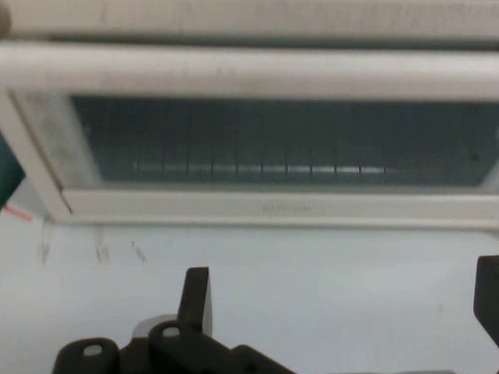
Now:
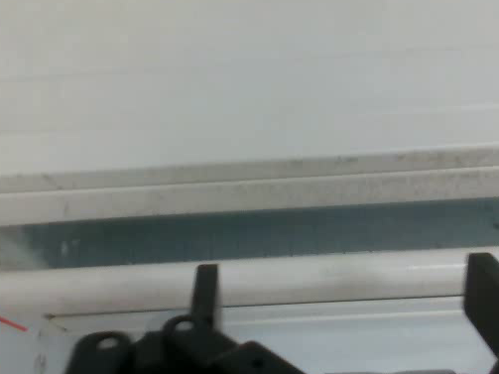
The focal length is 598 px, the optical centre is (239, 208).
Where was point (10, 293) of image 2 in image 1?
[54, 63]
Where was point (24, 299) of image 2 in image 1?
[66, 69]
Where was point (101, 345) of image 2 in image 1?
on the gripper
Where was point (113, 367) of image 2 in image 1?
on the gripper
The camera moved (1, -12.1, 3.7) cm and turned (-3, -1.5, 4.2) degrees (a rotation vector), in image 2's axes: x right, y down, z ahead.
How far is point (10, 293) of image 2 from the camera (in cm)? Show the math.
Same point in image 1: (54, 63)
Lens distortion: small
Corrected for the turn = (54, 63) rotated by (3, 1.5, -4.2) degrees = (57, 44)
Disparity in y = 44 - 293 = -249 px
Pixels from centre = 44 - 208 = -164 px
Depth = (focal length * move down - pixels from centre * move ahead) / disparity = (598 * (-12.1) - (-164) * 3.7) / (-249) = (-7235.8 - (-606.8)) / (-249) = -6629 / (-249) = 26.6 cm
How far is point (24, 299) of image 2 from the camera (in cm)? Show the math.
Same point in image 1: (66, 69)
Lens distortion: small
Corrected for the turn = (66, 69) rotated by (3, 1.5, -4.2) degrees = (70, 49)
Disparity in y = 49 - 299 = -250 px
Pixels from centre = 49 - 208 = -159 px
Depth = (focal length * move down - pixels from centre * move ahead) / disparity = (598 * (-12.1) - (-159) * 3.7) / (-250) = (-7235.8 - (-588.3)) / (-250) = -6647.5 / (-250) = 26.6 cm
